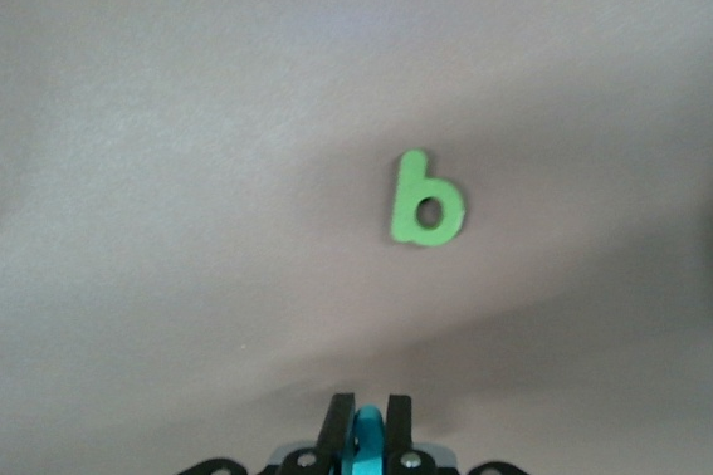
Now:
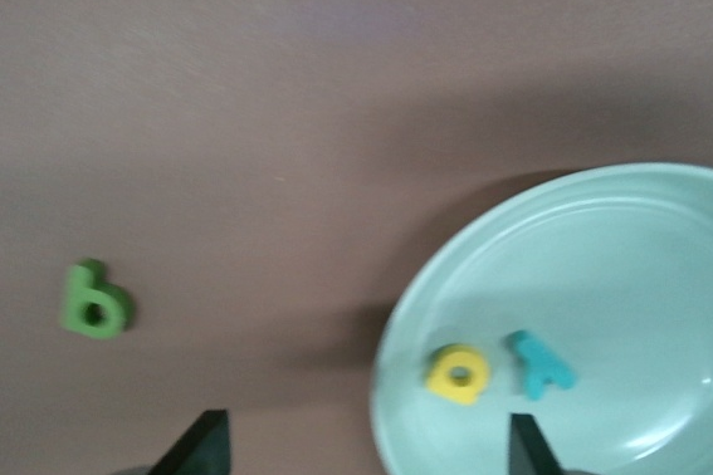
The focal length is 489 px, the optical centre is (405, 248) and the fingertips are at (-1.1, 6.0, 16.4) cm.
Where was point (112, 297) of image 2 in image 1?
[448, 185]
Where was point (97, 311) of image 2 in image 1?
[431, 208]
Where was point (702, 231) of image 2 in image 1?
out of view
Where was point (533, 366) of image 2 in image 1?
out of view
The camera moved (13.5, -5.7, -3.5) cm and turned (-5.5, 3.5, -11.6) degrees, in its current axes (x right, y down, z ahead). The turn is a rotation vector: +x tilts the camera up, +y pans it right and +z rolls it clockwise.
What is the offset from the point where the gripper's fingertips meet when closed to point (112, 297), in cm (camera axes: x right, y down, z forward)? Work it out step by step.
Same point in image 1: (448, 185)
Lens distortion: small
Corrected for the turn = (448, 185) rotated by (5.5, -3.5, 11.6) degrees = (435, 144)
Parallax in x = 435 - 112 = 323 px
Pixels from centre = 435 - 405 = 30 px
Depth = (focal length · move right - pixels from centre · move ahead) / parallax = (489 · 13.5 - 30 · (-3.5)) / 323 = (6601.5 - (-105)) / 323 = 6706.5 / 323 = 20.8 cm
Right of the camera ≈ -12.7 cm
Down from the camera ≈ 2.1 cm
From the fingertips = (right, down, depth) - fingertips = (-12.7, 2.1, 20.8) - (-1.1, 6.0, 16.4) = (-11.6, -3.9, 4.4) cm
Between the fingers? no
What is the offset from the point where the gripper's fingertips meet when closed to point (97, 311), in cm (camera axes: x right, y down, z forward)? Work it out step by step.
Same point in image 1: (431, 208)
Lens distortion: small
Corrected for the turn = (431, 208) rotated by (5.5, -3.5, 11.6) degrees = (414, 164)
Parallax in x = 414 - 97 = 317 px
Pixels from centre = 414 - 405 = 9 px
Depth = (focal length · move right - pixels from centre · move ahead) / parallax = (489 · 13.5 - 9 · (-3.5)) / 317 = (6601.5 - (-31.5)) / 317 = 6633 / 317 = 20.9 cm
Right of the camera ≈ -13.4 cm
Down from the camera ≈ 2.7 cm
From the fingertips = (right, down, depth) - fingertips = (-13.4, 2.7, 20.9) - (-1.1, 6.0, 16.4) = (-12.3, -3.3, 4.5) cm
Between the fingers? no
